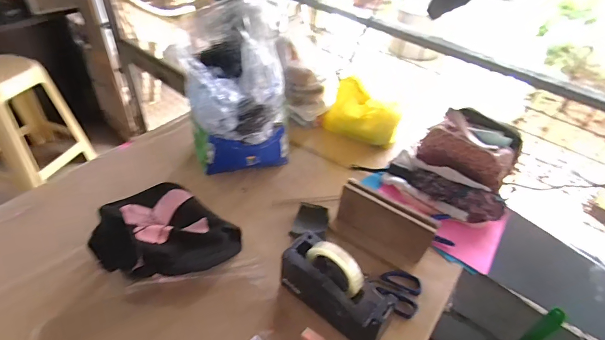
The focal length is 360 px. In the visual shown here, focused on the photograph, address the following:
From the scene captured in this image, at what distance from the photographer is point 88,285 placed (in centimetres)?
66.1

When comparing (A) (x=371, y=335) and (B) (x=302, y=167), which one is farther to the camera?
(B) (x=302, y=167)

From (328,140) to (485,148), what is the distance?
0.425 metres

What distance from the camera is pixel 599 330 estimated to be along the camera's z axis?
1032mm

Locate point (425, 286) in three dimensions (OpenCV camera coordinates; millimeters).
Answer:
(244, 231, 707)

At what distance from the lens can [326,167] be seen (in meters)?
0.936

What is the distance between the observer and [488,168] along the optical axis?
835 mm

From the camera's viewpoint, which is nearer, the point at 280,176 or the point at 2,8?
the point at 280,176

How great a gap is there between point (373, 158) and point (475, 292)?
2.096 feet

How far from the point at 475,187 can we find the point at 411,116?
33.5 cm

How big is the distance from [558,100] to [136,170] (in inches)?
39.67

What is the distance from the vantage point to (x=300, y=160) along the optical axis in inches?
37.64

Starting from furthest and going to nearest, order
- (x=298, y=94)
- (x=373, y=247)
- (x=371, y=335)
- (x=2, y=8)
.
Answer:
1. (x=2, y=8)
2. (x=298, y=94)
3. (x=373, y=247)
4. (x=371, y=335)

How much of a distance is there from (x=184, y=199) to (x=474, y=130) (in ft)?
2.332

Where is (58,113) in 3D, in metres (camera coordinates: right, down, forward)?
(-1.448, -0.338, 2.120)

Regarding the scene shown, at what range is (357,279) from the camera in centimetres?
58.4

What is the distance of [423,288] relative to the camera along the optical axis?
703mm

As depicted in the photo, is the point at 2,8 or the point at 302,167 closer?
the point at 302,167

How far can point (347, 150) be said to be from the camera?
41.87 inches

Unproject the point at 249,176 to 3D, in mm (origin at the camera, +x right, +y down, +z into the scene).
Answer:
(-134, 16, 908)

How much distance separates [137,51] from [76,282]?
1757 millimetres

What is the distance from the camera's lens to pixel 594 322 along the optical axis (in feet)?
3.365

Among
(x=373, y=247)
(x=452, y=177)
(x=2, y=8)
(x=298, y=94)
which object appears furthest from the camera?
(x=2, y=8)
